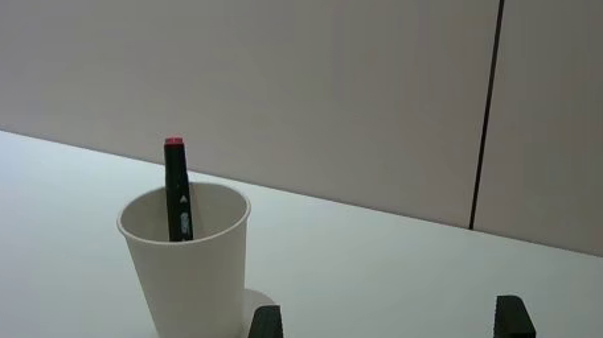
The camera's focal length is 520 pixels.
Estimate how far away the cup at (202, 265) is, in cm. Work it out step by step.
Real span ≈ 7.3 cm
Edges: (142, 288), (245, 249)
Span in the image = sqrt((245 - 142)^2 + (288 - 249)^2) = 110 px
Depth = focal length * real span / span in the image = 520 * 7.3 / 110 = 34.5 cm
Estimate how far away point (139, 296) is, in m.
0.452
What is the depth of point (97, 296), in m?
0.450
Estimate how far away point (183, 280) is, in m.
0.345
